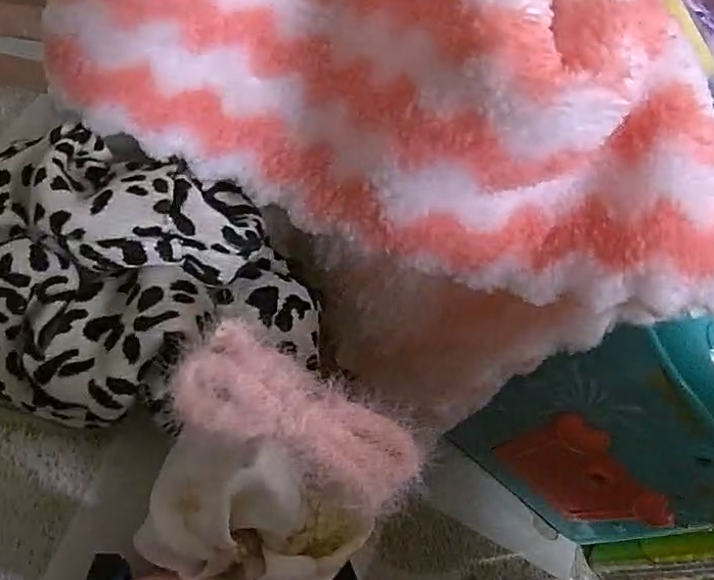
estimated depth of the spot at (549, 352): 0.102 m
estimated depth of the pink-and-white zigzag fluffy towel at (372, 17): 0.096 m
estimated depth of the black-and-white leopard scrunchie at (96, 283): 0.110 m
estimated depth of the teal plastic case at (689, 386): 0.098 m
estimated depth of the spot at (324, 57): 0.104 m
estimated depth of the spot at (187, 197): 0.110 m
